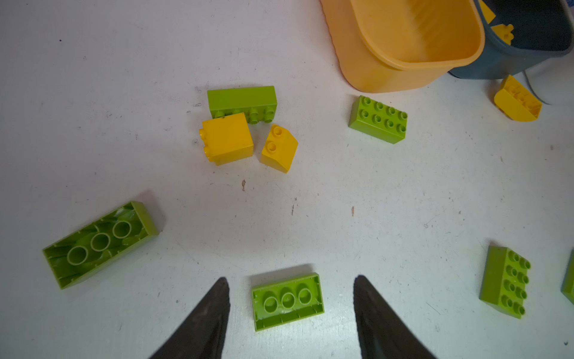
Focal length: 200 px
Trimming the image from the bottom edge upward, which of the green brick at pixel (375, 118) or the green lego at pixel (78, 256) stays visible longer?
The green brick.
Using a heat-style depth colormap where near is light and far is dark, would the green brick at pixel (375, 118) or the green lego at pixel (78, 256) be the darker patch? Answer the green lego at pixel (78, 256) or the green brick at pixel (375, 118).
The green brick.
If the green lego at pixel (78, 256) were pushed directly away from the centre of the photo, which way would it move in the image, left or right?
Left.
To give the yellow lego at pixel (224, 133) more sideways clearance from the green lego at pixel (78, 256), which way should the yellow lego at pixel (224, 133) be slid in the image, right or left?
Right.
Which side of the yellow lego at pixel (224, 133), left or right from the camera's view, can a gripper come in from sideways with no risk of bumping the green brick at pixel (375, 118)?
Left.
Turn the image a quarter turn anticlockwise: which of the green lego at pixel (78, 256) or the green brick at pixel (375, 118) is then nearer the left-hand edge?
The green brick.
